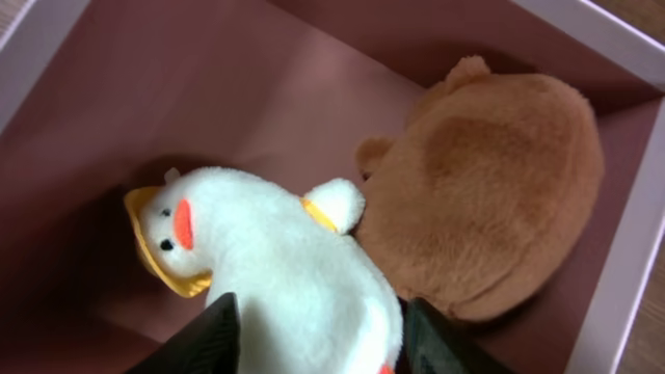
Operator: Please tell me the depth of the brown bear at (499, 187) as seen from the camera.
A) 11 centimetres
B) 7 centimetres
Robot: A
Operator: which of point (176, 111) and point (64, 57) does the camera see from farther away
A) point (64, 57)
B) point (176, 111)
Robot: B
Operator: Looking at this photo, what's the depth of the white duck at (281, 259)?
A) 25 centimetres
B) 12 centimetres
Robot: B
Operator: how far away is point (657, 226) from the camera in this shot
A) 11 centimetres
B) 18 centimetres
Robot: A
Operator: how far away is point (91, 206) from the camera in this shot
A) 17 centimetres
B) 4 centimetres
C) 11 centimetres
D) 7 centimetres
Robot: A
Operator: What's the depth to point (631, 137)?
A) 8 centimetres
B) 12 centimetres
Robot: B
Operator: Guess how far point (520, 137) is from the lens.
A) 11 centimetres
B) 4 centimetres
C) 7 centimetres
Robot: A
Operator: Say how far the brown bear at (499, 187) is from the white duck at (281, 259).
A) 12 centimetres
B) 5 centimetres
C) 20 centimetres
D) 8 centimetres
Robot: D
